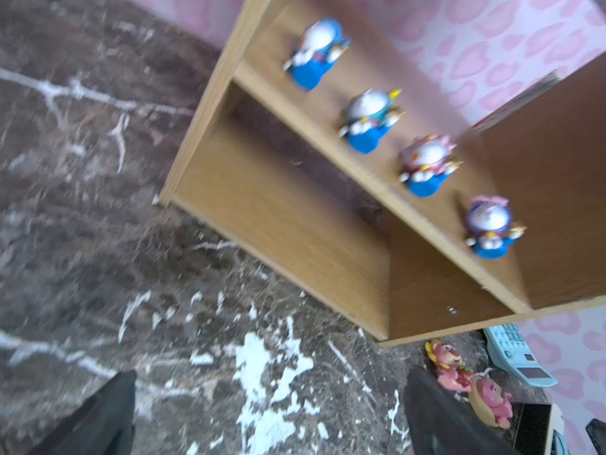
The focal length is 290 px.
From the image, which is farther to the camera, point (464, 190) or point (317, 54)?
point (464, 190)

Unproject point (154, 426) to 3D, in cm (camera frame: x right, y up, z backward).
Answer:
(-11.3, -14.1, -21.2)

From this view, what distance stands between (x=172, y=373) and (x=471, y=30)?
2.220 feet

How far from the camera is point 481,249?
0.24 meters

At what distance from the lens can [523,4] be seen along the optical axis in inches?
20.65

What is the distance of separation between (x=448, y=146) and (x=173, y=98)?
0.31 m

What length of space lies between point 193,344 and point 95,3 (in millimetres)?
407

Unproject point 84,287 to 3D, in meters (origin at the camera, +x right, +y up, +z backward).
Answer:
(-0.176, -0.045, -0.217)

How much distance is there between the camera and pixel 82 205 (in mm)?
238

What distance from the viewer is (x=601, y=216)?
0.885ft

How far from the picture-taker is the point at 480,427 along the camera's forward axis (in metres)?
0.07

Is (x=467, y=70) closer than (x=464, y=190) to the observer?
No

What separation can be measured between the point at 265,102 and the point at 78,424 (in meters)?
0.17

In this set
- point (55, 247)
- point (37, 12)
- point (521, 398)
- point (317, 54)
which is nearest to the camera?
point (317, 54)

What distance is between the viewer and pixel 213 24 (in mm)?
450

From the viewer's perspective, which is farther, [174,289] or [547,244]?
[547,244]

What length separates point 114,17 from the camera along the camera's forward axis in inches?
13.59

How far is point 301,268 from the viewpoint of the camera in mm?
337

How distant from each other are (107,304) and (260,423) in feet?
0.54

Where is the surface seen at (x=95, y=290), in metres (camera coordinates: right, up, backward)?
(-0.169, -0.048, -0.221)

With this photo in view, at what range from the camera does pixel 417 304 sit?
0.37 meters

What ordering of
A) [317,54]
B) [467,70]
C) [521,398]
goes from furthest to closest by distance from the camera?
[467,70]
[521,398]
[317,54]

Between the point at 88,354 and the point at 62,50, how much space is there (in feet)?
0.97
